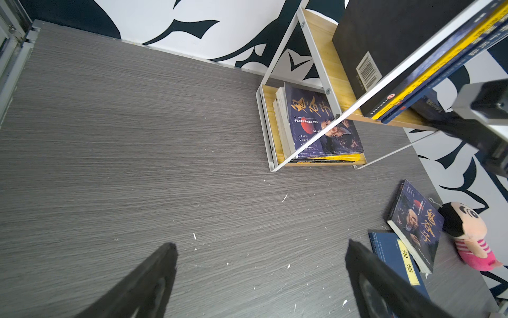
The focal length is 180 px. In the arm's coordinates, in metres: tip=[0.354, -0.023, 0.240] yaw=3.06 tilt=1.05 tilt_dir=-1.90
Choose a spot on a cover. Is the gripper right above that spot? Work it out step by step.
Cover: pixel (309, 111)
Where the gripper would land: (201, 261)
Offset right in the picture ≈ 0.178 m
Offset up in the picture ≈ 0.267 m
Picture right, in the arm's axes = (cos(yaw), sin(yaw)) = (cos(3.06), sin(3.06)) = (-0.997, 0.082)
Picture up, in the arm's axes = (-sin(yaw), cos(yaw)) = (-0.082, -0.997)
Move = offset right · picture right + offset up · picture up = 0.178 · (-0.997, 0.082) + 0.267 · (-0.082, -0.997) = (-0.199, -0.252) m
Goal = tip + move = (0.354, -0.023) + (-0.199, -0.252) = (0.155, -0.275) m
Distance to move = √((-0.199)² + (-0.252)²) = 0.321 m
Lined up (within 0.02 m)? 0.321 ≥ 0.02, so no
